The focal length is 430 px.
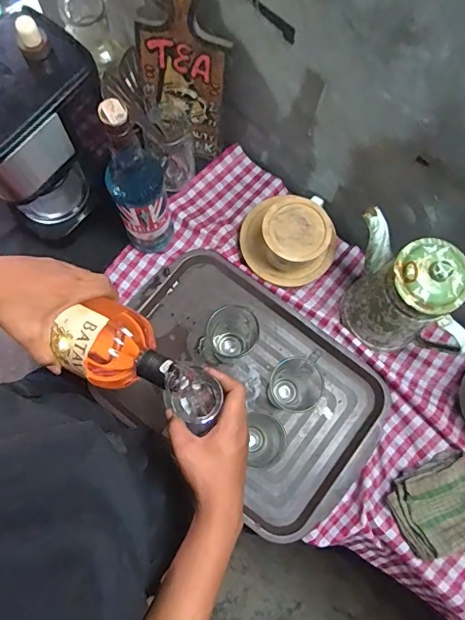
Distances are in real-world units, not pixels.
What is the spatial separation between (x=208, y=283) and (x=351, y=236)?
0.843 ft

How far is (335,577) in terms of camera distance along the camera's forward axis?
1.243 meters

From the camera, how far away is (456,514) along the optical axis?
0.598m

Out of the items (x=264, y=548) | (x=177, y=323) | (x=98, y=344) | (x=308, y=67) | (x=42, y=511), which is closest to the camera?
(x=42, y=511)

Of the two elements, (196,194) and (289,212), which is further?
(196,194)

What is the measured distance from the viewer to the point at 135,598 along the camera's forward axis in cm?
36.8

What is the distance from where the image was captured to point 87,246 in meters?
0.776

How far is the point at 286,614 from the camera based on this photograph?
1.258 meters

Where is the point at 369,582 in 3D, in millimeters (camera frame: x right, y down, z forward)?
(408, 814, 1246)

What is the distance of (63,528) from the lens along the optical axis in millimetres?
291

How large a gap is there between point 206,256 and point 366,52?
0.364 m

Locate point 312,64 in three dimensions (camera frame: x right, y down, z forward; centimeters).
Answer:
(9.7, -29.8, 54.6)

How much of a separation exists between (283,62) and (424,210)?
27.0cm

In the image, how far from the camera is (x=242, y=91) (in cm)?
67.0

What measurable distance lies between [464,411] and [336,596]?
93.0 cm

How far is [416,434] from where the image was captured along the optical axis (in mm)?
653

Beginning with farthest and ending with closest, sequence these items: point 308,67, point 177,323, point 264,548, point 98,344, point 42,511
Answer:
point 264,548 → point 177,323 → point 308,67 → point 98,344 → point 42,511

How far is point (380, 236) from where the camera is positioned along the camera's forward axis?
0.581 m

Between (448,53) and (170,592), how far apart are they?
1.879 ft

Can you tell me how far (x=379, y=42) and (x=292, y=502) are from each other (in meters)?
0.600

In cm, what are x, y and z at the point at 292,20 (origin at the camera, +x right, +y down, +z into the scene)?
(7.0, -33.4, 52.2)

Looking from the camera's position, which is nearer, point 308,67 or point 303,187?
point 308,67

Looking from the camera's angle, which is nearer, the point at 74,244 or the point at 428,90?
the point at 428,90
